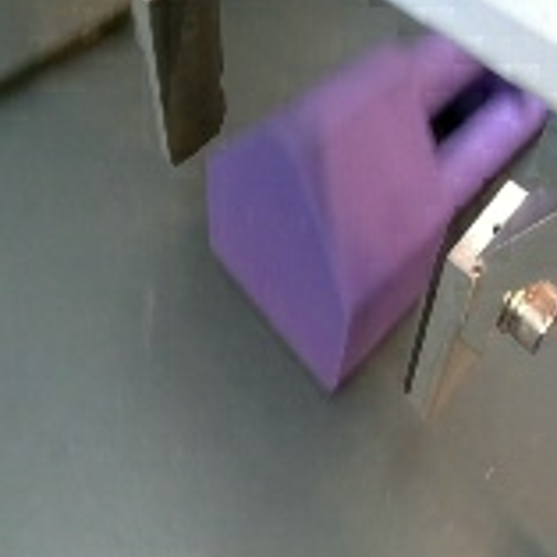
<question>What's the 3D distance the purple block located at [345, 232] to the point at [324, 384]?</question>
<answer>about 3.7 cm</answer>
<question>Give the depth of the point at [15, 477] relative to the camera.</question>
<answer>about 13.6 cm</answer>
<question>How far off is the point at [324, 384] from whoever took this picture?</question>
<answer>about 15.0 cm</answer>
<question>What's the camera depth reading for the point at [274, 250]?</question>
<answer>about 14.2 cm</answer>
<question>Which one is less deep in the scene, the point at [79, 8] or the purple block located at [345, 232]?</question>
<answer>the purple block located at [345, 232]</answer>
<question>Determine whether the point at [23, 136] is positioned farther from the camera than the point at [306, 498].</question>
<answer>yes</answer>
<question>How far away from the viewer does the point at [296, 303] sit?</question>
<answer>about 14.4 cm</answer>
